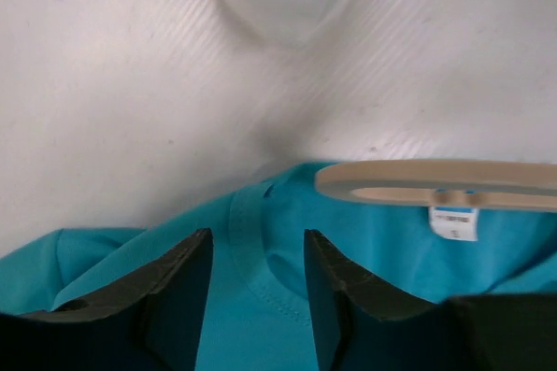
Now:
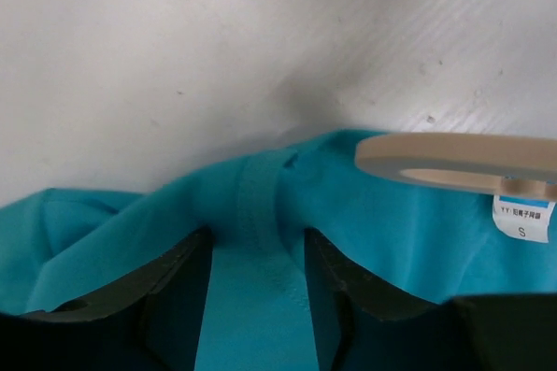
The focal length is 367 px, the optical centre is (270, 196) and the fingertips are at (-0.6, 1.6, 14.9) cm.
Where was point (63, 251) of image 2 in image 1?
[73, 281]
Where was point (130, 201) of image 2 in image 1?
[132, 235]
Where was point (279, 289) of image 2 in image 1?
[265, 301]
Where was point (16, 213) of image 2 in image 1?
[33, 251]
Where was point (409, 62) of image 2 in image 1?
[351, 106]
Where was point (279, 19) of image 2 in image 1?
[247, 80]
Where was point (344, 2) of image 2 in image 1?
[296, 65]
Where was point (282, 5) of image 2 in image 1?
[248, 69]
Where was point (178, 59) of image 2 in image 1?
[167, 115]
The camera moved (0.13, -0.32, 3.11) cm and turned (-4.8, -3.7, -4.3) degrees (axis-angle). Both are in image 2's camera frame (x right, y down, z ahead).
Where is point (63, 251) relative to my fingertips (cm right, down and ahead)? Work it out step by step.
Same point in image 1: (73, 281)
Lens distortion: small
Corrected for the turn = (73, 281) rotated by (4.8, 3.7, 4.3) degrees = (101, 234)
Parallax in x = 101 - 63 = 38 px
Pixels from centre = 101 - 270 = -169 px
Depth = (focal length × move right - pixels from centre × move ahead) / parallax = (367 × 0.13 - (-169) × 3.11) / 38 = (47.71 - (-525.59)) / 38 = 573.3 / 38 = 15.1 cm
Right of the camera = (x - centre x) × depth / focal length = (63 - 270) × 15.1 / 367 = -8.5 cm
Down from the camera = (y - centre y) × depth / focal length = (251 - 196) × 15.1 / 367 = 2.3 cm
From the fingertips = (right, down, depth) - fingertips = (-8.5, 2.3, 15.1) - (-0.6, 1.6, 14.9) = (-7.9, 0.7, 0.2) cm
Between the fingers? no
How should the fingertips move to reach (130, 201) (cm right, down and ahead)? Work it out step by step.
Same point in image 1: (132, 235)
Lens distortion: small
Corrected for the turn = (132, 235) rotated by (4.8, 3.7, 4.3) degrees = (158, 194)
Parallax in x = 158 - 130 = 28 px
Pixels from centre = 158 - 270 = -112 px
Depth = (focal length × move right - pixels from centre × move ahead) / parallax = (367 × 0.13 - (-112) × 3.11) / 28 = (47.71 - (-348.32)) / 28 = 396.03 / 28 = 14.1 cm
Right of the camera = (x - centre x) × depth / focal length = (130 - 270) × 14.1 / 367 = -5.4 cm
Down from the camera = (y - centre y) × depth / focal length = (201 - 196) × 14.1 / 367 = 0.2 cm
From the fingertips = (right, down, depth) - fingertips = (-5.4, 0.2, 14.1) - (-0.6, 1.6, 14.9) = (-4.8, -1.4, -0.8) cm
Between the fingers? maybe
